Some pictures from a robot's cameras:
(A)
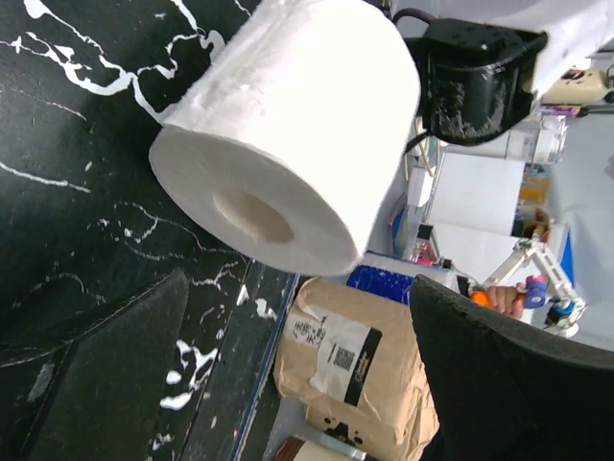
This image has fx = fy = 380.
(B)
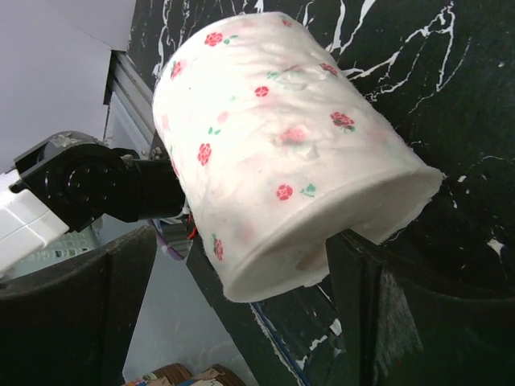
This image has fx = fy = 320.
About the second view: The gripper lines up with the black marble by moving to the right.
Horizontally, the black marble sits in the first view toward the left.
